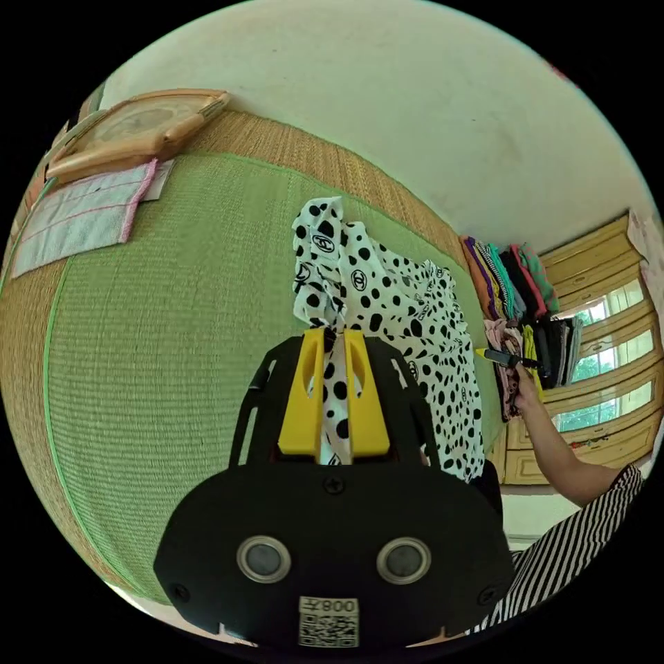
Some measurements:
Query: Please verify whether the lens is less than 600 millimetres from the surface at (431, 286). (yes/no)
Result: Yes.
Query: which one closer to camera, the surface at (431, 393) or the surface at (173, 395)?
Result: The surface at (173, 395).
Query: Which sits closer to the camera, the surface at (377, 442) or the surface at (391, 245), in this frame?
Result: The surface at (377, 442).
